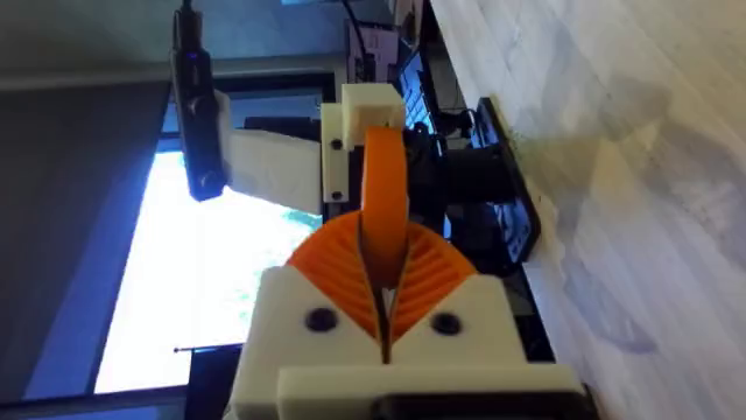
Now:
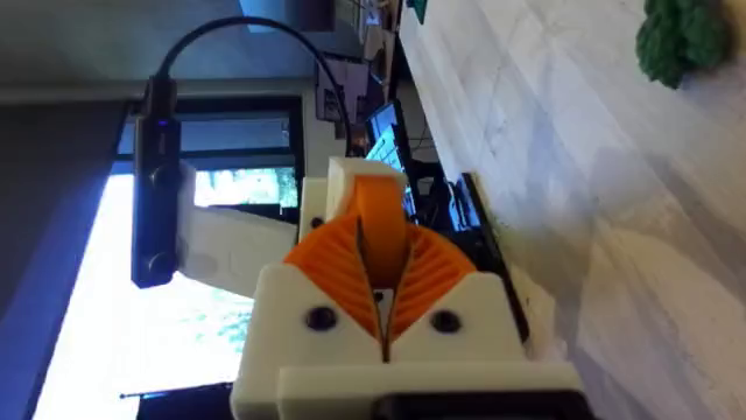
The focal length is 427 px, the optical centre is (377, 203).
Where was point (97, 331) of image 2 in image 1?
[150, 296]
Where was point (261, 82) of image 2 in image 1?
[295, 58]
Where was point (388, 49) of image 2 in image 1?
[417, 10]
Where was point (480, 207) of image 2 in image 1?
[498, 125]
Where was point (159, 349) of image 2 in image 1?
[206, 313]
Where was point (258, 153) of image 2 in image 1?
hidden
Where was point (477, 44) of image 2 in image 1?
out of view
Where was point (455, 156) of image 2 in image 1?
[476, 86]
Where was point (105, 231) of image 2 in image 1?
[154, 204]
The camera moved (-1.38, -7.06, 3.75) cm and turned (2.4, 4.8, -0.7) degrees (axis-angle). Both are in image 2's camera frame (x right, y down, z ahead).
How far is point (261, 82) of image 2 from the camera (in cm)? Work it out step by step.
Same point in image 1: (295, 58)
Lens distortion: small
With the camera's turn undone = (295, 58) rotated by (-2.4, -4.8, 0.7) degrees = (260, 74)
Shift in y = 74 - 82 = -8 px, too small to triangulate
Depth ~ 325.0 cm
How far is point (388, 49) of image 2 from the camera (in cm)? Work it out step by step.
Same point in image 1: (417, 10)
Lens distortion: small
With the camera's turn undone = (417, 10) rotated by (-2.4, -4.8, 0.7) degrees = (383, 32)
Shift in y = 32 - 49 = -17 px
Pixels from centre = 32 - 203 = -171 px
Depth = (focal length * move down - pixels from centre * move ahead) / shift = (427 * (-7.06) - (-171) * 3.75) / (-17) = (-3014.62 - (-641.25)) / (-17) = -2373.37 / (-17) = 139.6 cm
